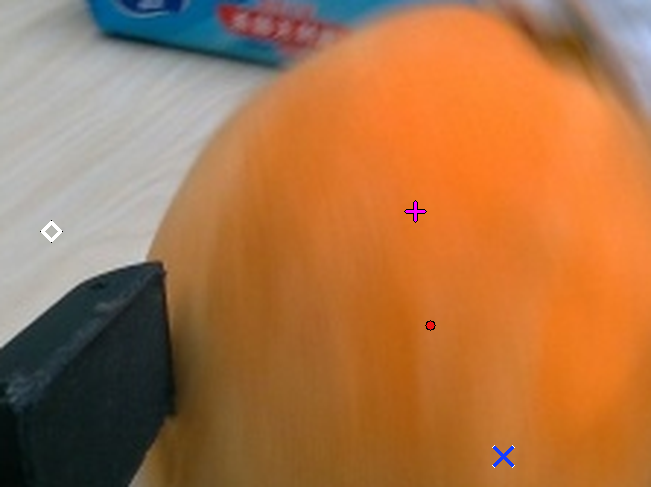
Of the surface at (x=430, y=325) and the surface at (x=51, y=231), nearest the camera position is the surface at (x=430, y=325).
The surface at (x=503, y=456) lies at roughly 7 cm from the camera.
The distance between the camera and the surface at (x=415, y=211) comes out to 8 cm.
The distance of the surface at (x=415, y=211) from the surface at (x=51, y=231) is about 18 cm.
